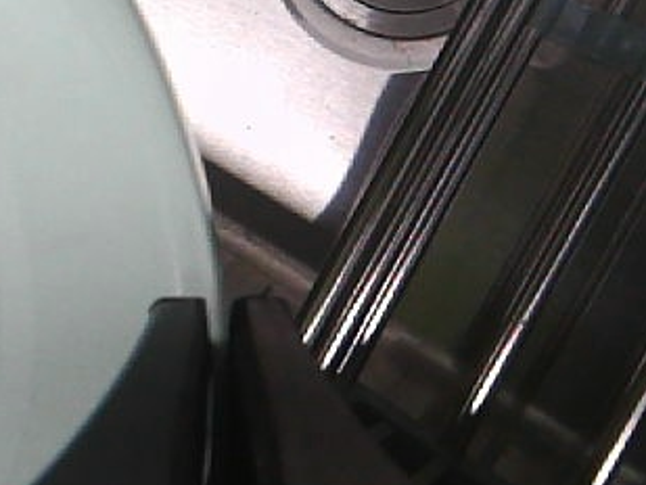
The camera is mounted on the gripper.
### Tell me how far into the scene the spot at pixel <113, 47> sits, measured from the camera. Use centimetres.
12.4 cm

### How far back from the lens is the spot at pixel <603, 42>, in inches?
12.1 in

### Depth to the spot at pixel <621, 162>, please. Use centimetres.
31.1 cm

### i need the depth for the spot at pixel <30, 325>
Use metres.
0.133 m

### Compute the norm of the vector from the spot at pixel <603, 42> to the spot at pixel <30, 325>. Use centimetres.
22.3 cm

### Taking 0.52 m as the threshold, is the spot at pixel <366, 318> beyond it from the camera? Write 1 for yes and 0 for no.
0

